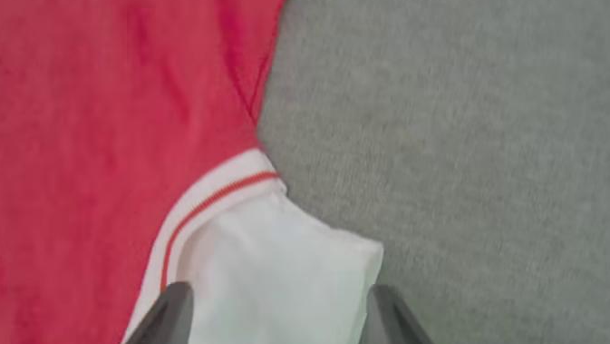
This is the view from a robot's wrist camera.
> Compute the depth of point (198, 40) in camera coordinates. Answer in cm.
19.4 cm
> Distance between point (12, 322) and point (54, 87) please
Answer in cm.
10.3 cm
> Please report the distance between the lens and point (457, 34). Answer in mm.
191 mm
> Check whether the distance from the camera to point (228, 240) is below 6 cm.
No
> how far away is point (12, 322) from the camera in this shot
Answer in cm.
16.3 cm
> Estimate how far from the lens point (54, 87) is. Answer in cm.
19.9 cm
